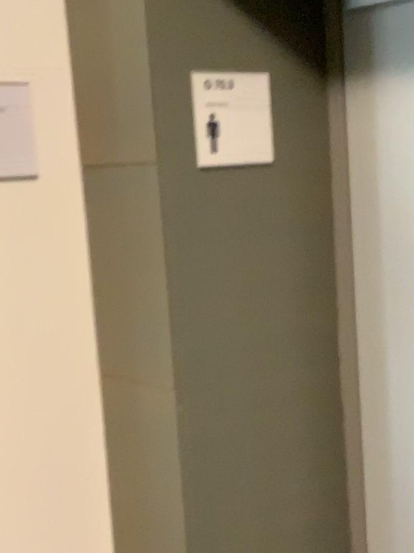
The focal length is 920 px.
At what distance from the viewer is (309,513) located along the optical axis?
2317 millimetres

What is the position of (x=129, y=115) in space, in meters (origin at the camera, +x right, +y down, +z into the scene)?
(-0.17, -0.36, 2.10)

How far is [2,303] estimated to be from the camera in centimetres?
213

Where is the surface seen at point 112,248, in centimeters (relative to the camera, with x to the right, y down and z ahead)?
(-23, -7, 225)

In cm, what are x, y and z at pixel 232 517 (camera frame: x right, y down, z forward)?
(6, 57, 218)

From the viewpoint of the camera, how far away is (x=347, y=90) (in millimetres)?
2218

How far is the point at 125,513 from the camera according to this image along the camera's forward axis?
2336 millimetres

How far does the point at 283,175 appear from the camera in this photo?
7.17 ft

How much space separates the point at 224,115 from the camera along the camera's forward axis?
2.08 metres

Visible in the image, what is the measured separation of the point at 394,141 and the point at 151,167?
22.9 inches

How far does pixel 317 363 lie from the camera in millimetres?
2297

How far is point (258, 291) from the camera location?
2.18 metres

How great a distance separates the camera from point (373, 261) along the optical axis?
7.35 ft
